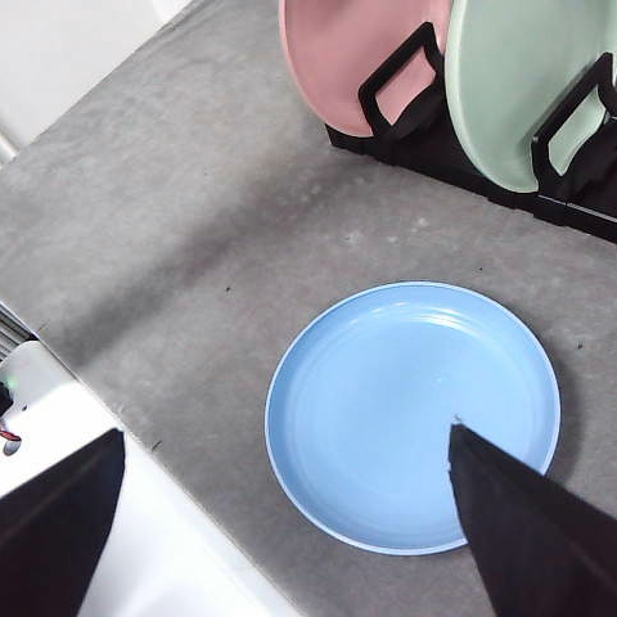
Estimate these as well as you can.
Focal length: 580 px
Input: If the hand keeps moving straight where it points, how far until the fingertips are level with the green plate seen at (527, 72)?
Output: 14.6 inches
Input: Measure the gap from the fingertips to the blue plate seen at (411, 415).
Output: 12.0 inches
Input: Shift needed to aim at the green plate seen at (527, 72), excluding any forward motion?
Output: 7.2 inches right, 3.1 inches up
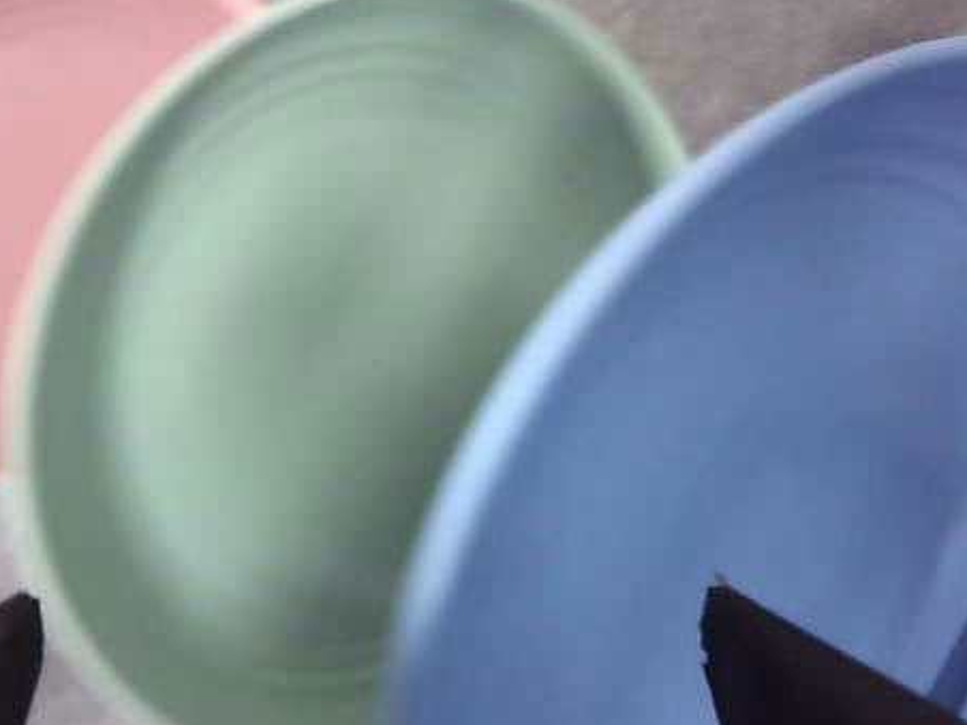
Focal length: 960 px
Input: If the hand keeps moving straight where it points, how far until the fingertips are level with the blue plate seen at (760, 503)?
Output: 1.7 inches
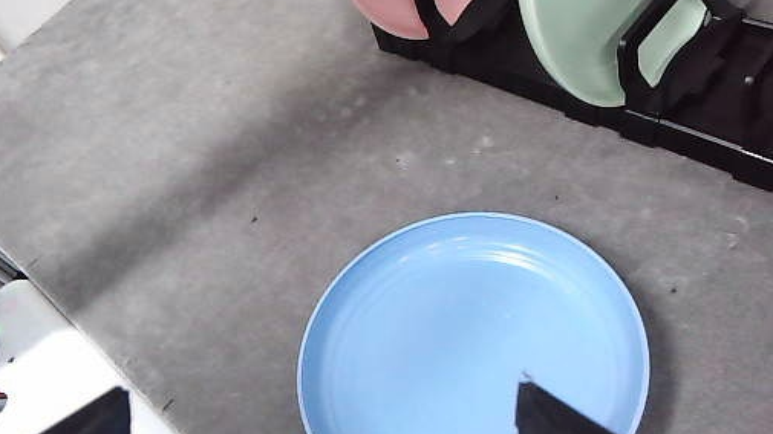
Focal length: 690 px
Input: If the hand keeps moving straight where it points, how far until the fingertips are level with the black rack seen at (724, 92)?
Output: 13.9 inches
